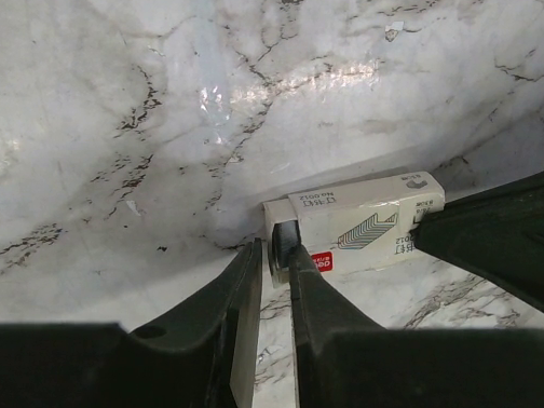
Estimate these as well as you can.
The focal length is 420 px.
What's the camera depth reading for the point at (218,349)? About 7.3 cm
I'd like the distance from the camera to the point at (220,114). About 13.2 cm
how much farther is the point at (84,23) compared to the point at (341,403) About 7.8 cm
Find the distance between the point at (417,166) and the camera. About 16.8 cm
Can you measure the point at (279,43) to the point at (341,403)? About 11.5 cm
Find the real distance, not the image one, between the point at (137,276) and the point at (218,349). About 8.6 cm
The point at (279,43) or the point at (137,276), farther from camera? The point at (137,276)
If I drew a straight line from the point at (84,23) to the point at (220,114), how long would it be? About 4.4 cm
